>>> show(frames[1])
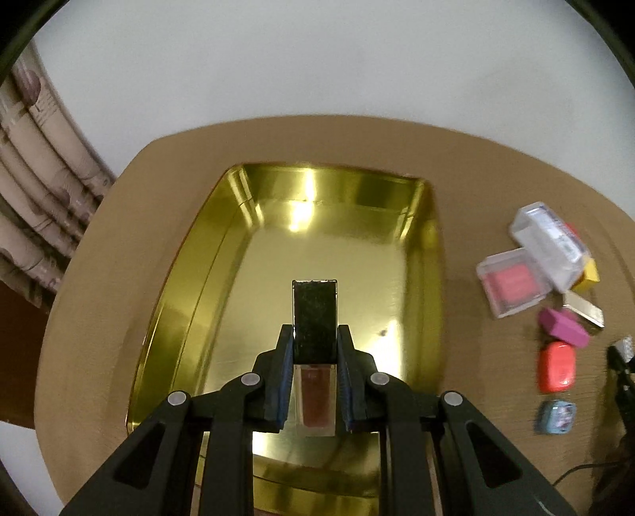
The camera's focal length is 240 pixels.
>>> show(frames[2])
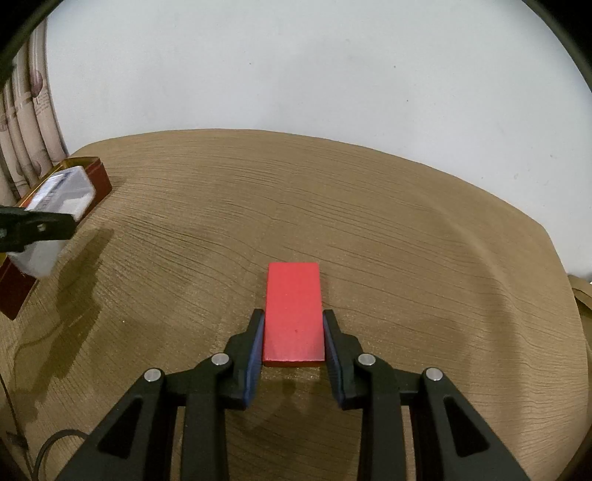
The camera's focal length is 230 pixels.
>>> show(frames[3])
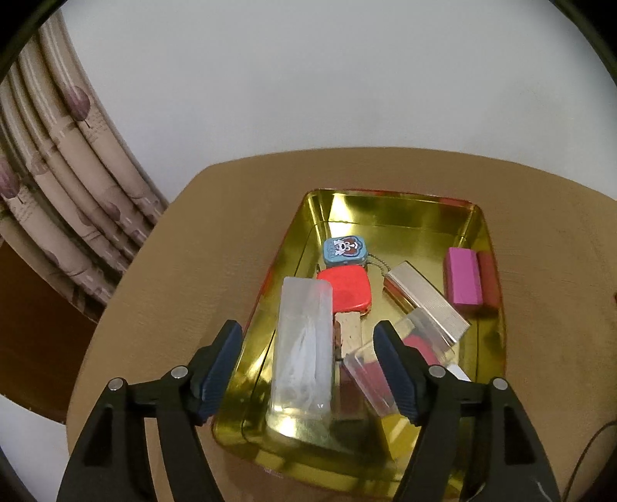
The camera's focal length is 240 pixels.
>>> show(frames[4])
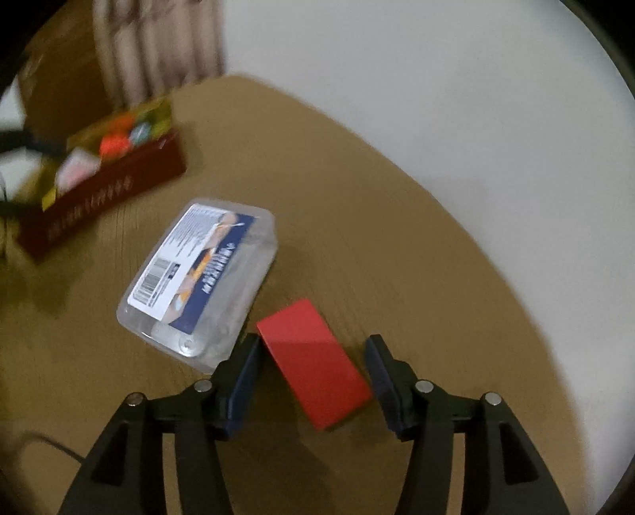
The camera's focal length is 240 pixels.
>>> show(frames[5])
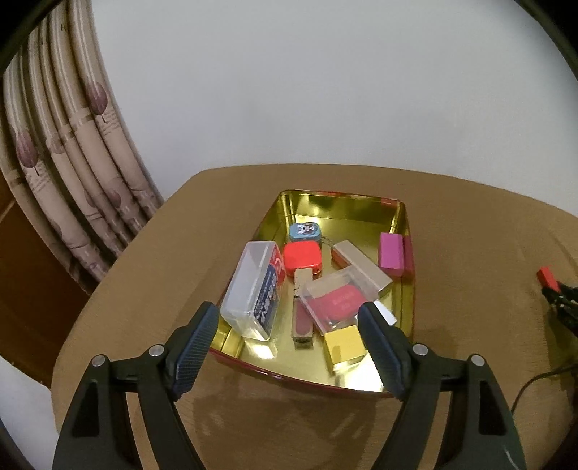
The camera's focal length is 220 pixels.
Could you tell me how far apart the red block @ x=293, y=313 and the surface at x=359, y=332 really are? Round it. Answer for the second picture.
2 in.
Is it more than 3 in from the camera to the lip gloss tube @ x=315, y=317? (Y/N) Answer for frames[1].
Y.
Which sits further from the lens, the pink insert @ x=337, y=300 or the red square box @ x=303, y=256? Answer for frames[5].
The red square box.
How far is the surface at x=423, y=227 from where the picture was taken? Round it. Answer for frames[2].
8 in.
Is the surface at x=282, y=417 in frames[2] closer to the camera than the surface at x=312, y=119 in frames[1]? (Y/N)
Y.
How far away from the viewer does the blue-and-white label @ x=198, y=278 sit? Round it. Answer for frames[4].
5 in.
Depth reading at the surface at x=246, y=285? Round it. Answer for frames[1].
8 in.
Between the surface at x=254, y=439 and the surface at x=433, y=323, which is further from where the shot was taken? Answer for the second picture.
The surface at x=433, y=323.
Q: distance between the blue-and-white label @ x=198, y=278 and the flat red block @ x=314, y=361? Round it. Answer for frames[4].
3 in.
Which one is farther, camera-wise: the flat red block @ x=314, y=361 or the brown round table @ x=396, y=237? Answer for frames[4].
The brown round table.
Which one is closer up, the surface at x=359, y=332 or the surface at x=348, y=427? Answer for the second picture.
The surface at x=348, y=427.
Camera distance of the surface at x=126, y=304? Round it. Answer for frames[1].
8 in.
